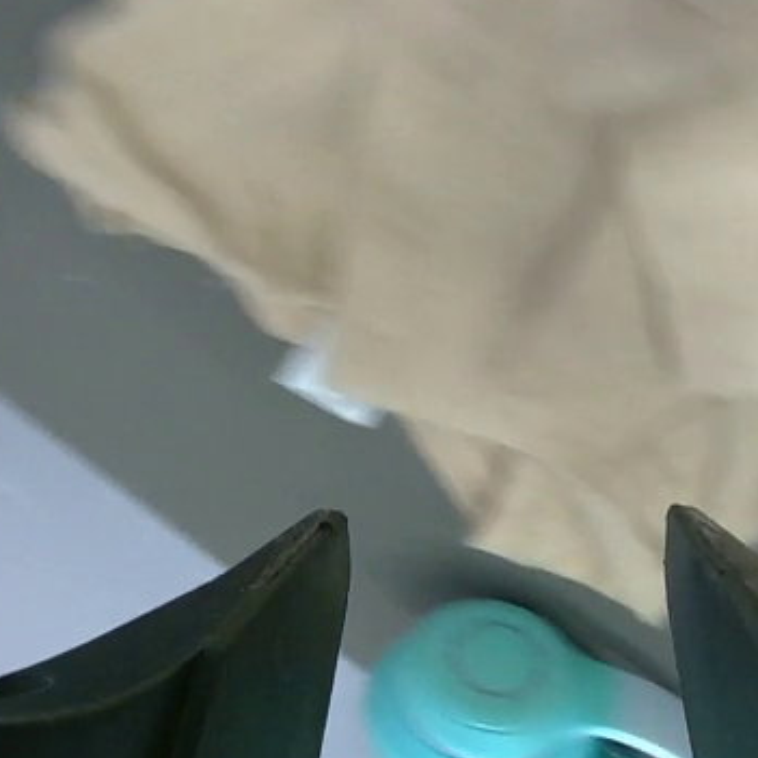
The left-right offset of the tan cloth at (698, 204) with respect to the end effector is 4.7 cm to the right.
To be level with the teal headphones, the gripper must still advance 2.1 cm.
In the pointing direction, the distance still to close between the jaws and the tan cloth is 9.1 cm.
